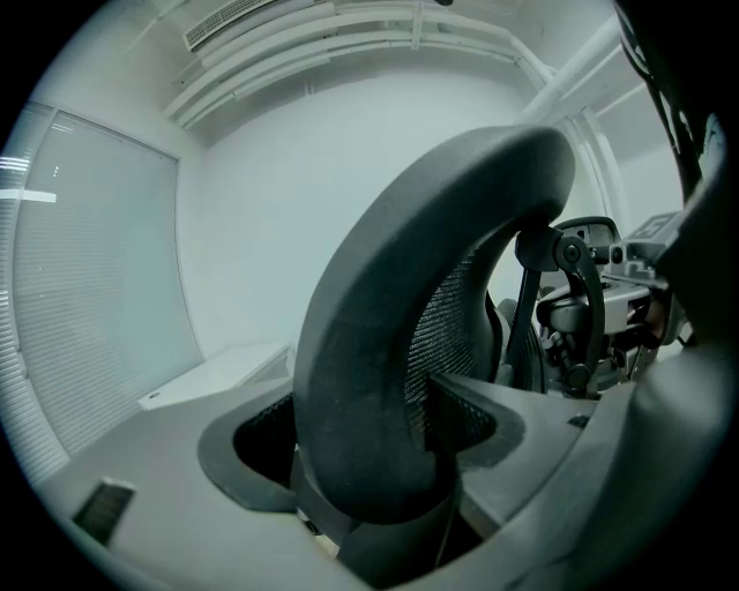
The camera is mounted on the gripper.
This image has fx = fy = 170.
What's the distance between pixel (261, 236) and pixel (277, 294)?
1) 0.26 metres 2) 1.05 metres 3) 0.66 metres 4) 0.41 metres
Answer: 4) 0.41 metres
What's the distance between pixel (351, 413) and pixel (292, 321)?
1) 1.86 metres 2) 1.11 metres
Answer: 2) 1.11 metres
What's the distance between pixel (233, 360) and pixel (375, 330)?
1) 2.09 metres 2) 1.16 metres
Answer: 2) 1.16 metres
Distance to pixel (261, 236) exceeds distance to pixel (375, 330) by how much?
1) 0.52 metres 2) 0.95 metres 3) 1.73 metres
Answer: 2) 0.95 metres
So how far away from us is pixel (233, 360) in this picture?
1) 1.58 metres 2) 0.84 metres 3) 0.44 metres
Answer: 2) 0.84 metres
Can you tell me whether pixel (233, 315) or pixel (351, 413) is closer to the camera?
1) pixel (233, 315) 2) pixel (351, 413)
Answer: 2) pixel (351, 413)
What's the depth to pixel (292, 321)?
1) 3.02 metres 2) 1.06 metres 3) 1.79 metres
Answer: 2) 1.06 metres
From the camera, how far is pixel (277, 294)?
1) 1.05 metres 2) 0.62 metres
Answer: 1) 1.05 metres
